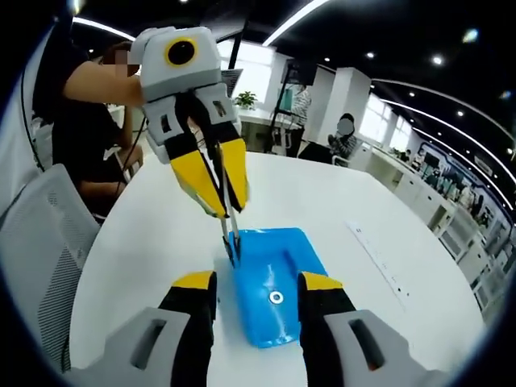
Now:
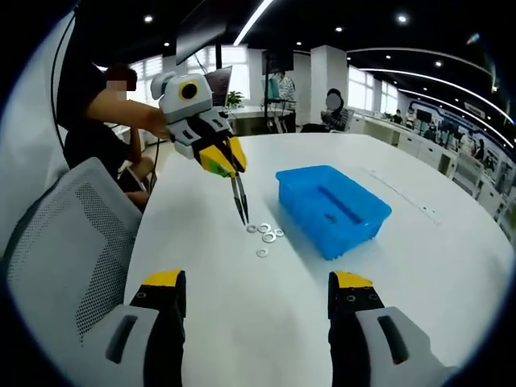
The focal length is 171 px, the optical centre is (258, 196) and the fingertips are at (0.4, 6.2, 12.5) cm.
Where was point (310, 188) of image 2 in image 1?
[272, 252]
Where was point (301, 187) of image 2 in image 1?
[261, 250]
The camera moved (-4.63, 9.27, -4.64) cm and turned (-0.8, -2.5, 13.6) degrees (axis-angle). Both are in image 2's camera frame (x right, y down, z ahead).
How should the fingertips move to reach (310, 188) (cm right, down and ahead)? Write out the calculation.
Same point in image 1: (272, 252)
Lens distortion: small
Without the rotation = (272, 252) rotated by (0.8, 2.5, -13.6) degrees = (292, 244)
Shift in y = 244 - 188 = 56 px
Pixels from centre = 244 - 196 = 48 px
Depth = (focal length × move down - pixels from centre × move ahead) / shift = (171 × 9.27 - 48 × (-4.64)) / 56 = (1585.17 - (-222.72)) / 56 = 1807.89 / 56 = 32.3 cm
Right of the camera ≈ 10.2 cm
Down from the camera ≈ -1.7 cm
From the fingertips = (right, down, depth) - fingertips = (10.2, -1.7, 32.3) - (0.4, 6.2, 12.5) = (9.8, -7.9, 19.8) cm
Between the fingers? no
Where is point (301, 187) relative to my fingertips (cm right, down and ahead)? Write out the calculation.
Same point in image 1: (261, 250)
Lens distortion: small
Without the rotation = (261, 250) rotated by (0.8, 2.5, -13.6) degrees = (281, 244)
Shift in y = 244 - 187 = 57 px
Pixels from centre = 244 - 196 = 48 px
Depth = (focal length × move down - pixels from centre × move ahead) / shift = (171 × 9.27 - 48 × (-4.64)) / 57 = (1585.17 - (-222.72)) / 57 = 1807.89 / 57 = 31.7 cm
Right of the camera ≈ 8.2 cm
Down from the camera ≈ -1.8 cm
From the fingertips = (right, down, depth) - fingertips = (8.2, -1.8, 31.7) - (0.4, 6.2, 12.5) = (7.8, -8.0, 19.2) cm
Between the fingers? no
